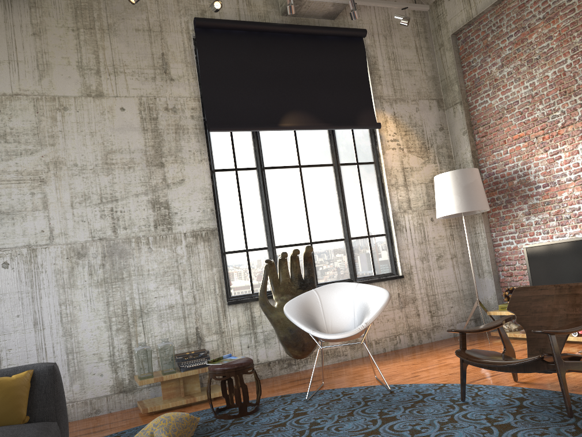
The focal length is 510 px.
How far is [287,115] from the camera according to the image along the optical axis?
6.75 metres

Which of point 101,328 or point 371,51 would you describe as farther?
point 371,51

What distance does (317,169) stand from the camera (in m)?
6.94

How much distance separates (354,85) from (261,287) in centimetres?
330

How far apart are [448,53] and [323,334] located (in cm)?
507

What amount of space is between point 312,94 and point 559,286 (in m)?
4.07

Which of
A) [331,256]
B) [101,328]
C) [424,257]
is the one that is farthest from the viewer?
[424,257]

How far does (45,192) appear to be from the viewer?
18.1 ft

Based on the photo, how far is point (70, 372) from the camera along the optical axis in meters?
5.31

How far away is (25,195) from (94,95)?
137 centimetres

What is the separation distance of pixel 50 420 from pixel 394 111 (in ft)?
19.7

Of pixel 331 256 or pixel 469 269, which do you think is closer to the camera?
pixel 331 256

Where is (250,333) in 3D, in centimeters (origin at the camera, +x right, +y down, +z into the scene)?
(-48, 139, 611)

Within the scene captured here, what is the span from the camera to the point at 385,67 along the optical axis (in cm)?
752

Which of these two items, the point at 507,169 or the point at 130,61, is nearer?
the point at 130,61

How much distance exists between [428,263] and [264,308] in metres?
2.77

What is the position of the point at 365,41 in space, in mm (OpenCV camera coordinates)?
(1069, -2555, 7460)

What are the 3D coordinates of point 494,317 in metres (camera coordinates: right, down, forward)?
(2.89, 1.41, 7.20)

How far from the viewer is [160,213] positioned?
594 cm

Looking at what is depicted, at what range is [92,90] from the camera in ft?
19.3

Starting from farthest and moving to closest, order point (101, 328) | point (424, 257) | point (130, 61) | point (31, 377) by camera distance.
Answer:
point (424, 257) > point (130, 61) > point (101, 328) > point (31, 377)

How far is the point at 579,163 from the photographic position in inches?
235

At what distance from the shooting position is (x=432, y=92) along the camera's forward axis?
7.78 meters
